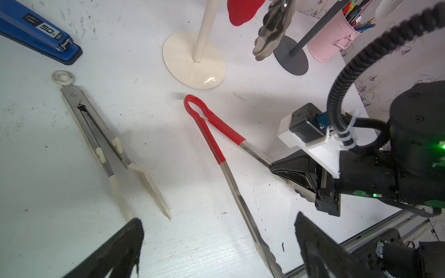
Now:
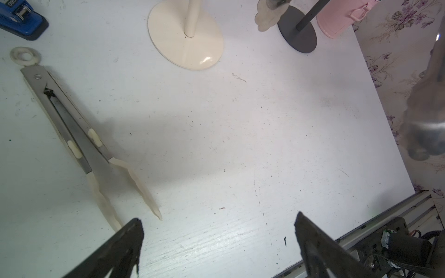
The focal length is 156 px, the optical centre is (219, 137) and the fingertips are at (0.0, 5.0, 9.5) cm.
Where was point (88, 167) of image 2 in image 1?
[110, 171]
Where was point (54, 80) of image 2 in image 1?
[86, 97]
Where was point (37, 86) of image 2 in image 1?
[73, 102]
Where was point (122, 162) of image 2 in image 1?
[140, 167]
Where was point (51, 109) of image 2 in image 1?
[83, 121]
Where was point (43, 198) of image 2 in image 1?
[70, 197]
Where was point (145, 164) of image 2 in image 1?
[157, 170]
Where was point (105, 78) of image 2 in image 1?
[126, 95]
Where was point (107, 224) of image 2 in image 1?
[124, 222]
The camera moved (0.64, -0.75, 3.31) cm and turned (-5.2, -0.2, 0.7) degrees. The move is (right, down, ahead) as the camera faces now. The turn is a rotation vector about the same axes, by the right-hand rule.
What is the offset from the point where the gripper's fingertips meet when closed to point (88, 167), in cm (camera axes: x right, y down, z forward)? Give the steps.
Match in image 1: (110, 171)
Lens distortion: small
Without the rotation = (110, 171) rotated by (5.2, 0.2, -0.7) degrees = (113, 158)
Disparity in x = 113 - 88 = 25 px
Pixels from centre = 113 - 219 = -106 px
Depth = (focal length · move right - pixels from centre · move ahead) / disparity = (156 · 0.64 - (-106) · 3.31) / 25 = (99.84 - (-350.86)) / 25 = 450.7 / 25 = 18.0 cm
Right of the camera ≈ -15.2 cm
Down from the camera ≈ 3.3 cm
From the fingertips = (right, down, depth) - fingertips = (-15.2, 3.3, 18.0) - (0.0, 5.0, 9.5) = (-15.2, -1.7, 8.5) cm
Would the fingertips close on that exact spot? no
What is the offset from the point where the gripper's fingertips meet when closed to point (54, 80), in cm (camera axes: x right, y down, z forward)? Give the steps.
Match in image 1: (86, 97)
Lens distortion: small
Without the rotation = (86, 97) rotated by (5.2, 0.2, -0.7) degrees = (83, 83)
Disparity in x = 83 - 54 = 29 px
Pixels from centre = 83 - 219 = -136 px
Depth = (focal length · move right - pixels from centre · move ahead) / disparity = (156 · 0.64 - (-136) · 3.31) / 29 = (99.84 - (-450.16)) / 29 = 550 / 29 = 19.0 cm
Right of the camera ≈ -20.2 cm
Down from the camera ≈ -6.5 cm
From the fingertips = (right, down, depth) - fingertips = (-20.2, -6.5, 19.0) - (0.0, 5.0, 9.5) = (-20.2, -11.5, 9.5) cm
Would the fingertips close on that exact spot? no
